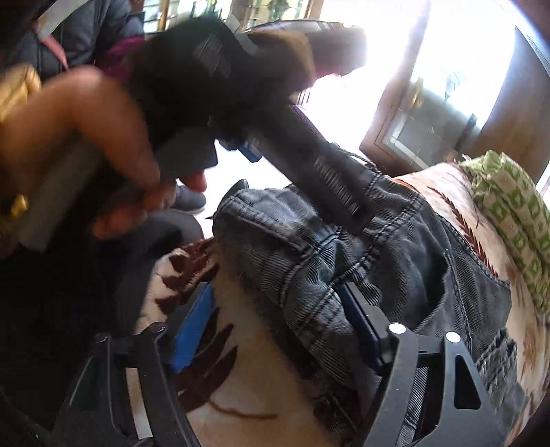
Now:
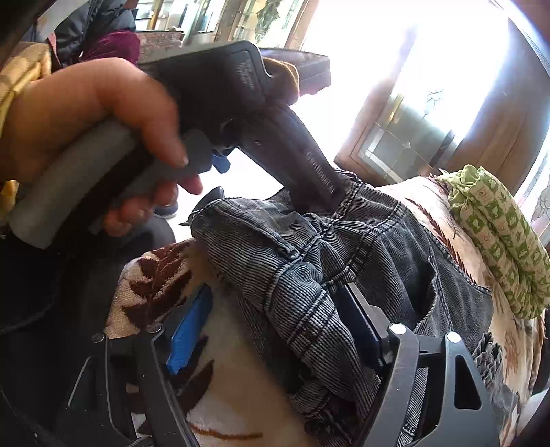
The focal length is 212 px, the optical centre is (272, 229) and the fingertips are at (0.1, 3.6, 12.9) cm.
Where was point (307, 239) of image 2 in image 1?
[323, 235]
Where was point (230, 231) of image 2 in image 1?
[245, 232]
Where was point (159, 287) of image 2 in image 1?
[189, 280]
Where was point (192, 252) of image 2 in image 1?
[218, 247]
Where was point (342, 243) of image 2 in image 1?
[356, 241]
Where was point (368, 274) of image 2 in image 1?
[379, 271]
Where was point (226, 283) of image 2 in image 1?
[247, 277]
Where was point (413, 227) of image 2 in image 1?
[430, 220]
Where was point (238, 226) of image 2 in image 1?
[250, 227]
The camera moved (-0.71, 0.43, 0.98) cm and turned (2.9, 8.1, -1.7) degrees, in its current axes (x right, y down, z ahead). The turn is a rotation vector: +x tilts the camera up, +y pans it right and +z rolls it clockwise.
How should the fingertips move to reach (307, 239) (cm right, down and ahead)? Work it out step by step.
Same point in image 1: (323, 235)
Lens distortion: small
Without the rotation = (323, 235) rotated by (-2.9, -8.1, 1.7) degrees = (292, 247)
Parallax in x = 292 - 307 = -15 px
Pixels from centre = 292 - 272 = 20 px
Depth = (focal length * move right - pixels from centre * move ahead) / parallax = (212 * (-0.71) - 20 * 0.98) / (-15) = (-150.52 - 19.6) / (-15) = -170.12 / (-15) = 11.3 cm
Right of the camera = (x - centre x) * depth / focal length = (307 - 272) * 11.3 / 212 = 1.9 cm
Down from the camera = (y - centre y) * depth / focal length = (239 - 229) * 11.3 / 212 = 0.5 cm
Offset = (right, down, depth) - fingertips = (1.9, 0.5, 11.3) - (0.1, 3.6, 12.9) = (1.8, -3.1, -1.6) cm
Between the fingers? no
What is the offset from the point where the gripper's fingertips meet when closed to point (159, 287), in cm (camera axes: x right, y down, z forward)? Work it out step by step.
Same point in image 1: (189, 280)
Lens distortion: too large to triangulate
Estimated depth: about 11.5 cm
Right of the camera: about -7.1 cm
Down from the camera: about 3.6 cm
Offset = (right, down, depth) - fingertips = (-7.1, 3.6, 11.5) - (0.1, 3.6, 12.9) = (-7.2, 0.0, -1.4) cm
Between the fingers? no
